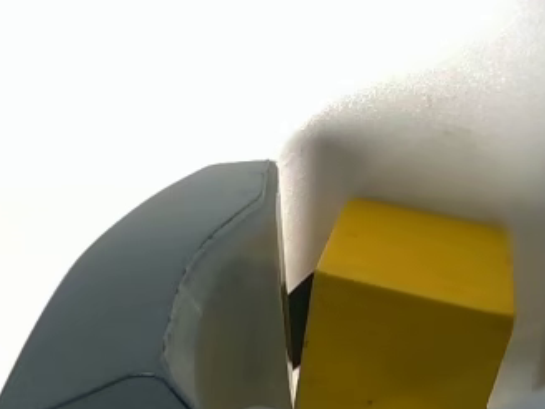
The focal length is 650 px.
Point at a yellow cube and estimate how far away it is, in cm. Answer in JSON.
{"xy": [407, 330], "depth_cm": 13.1}
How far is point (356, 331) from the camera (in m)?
0.135
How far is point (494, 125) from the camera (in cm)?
14.9
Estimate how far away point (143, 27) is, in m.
0.163
